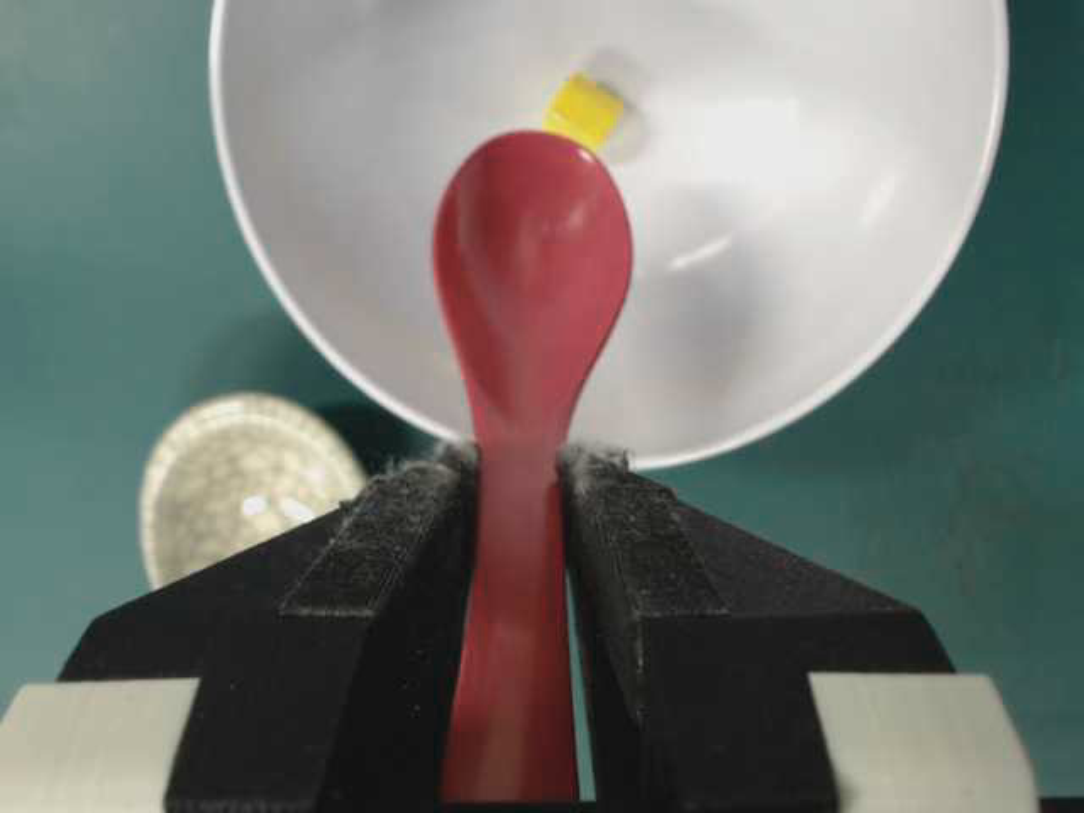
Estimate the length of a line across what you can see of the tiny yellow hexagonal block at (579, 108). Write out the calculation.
Actual size ≈ 1.6 cm
Edge pixels: (555, 96), (617, 127)
Size in pixels = √((617 - 555)² + (127 - 96)²) = 69 px
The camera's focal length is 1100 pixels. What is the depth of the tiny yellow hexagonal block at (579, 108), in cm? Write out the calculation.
Depth = focal length · actual size / size in pixels = 1100 · 1.6 / 69 = 25.5 cm
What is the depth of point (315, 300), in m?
0.23
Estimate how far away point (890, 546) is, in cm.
29.9
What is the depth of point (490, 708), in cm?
12.2
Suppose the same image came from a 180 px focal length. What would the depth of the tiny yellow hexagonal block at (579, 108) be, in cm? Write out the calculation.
Depth = focal length · actual size / size in pixels = 180 · 1.6 / 69 = 4.2 cm
